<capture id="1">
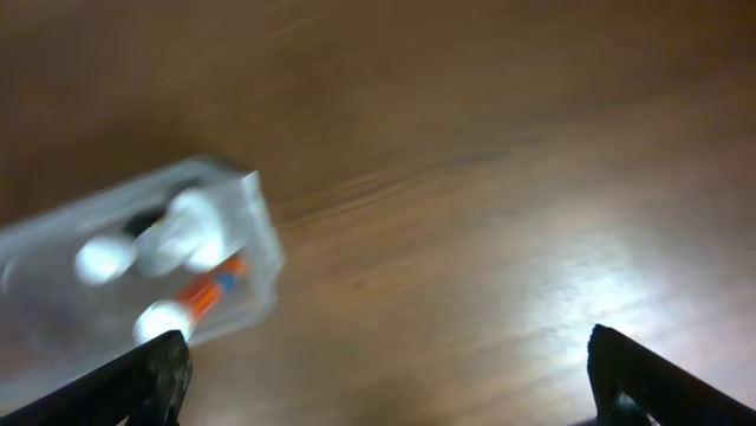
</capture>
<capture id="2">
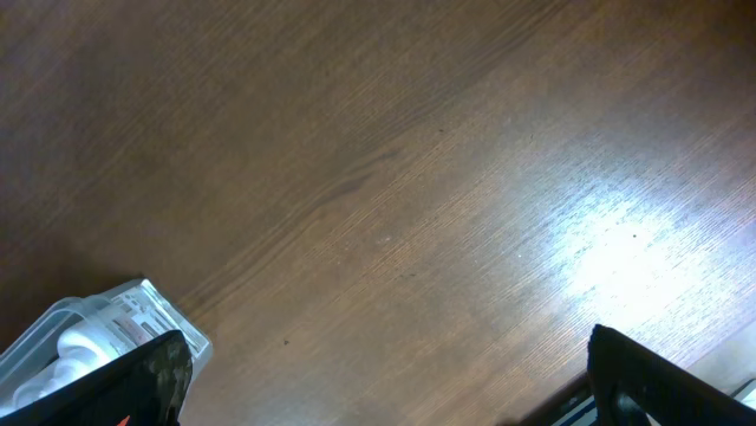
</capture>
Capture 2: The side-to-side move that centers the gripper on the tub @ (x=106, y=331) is 215 mm left.
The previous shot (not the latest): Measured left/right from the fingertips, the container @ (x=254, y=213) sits 109 mm left.
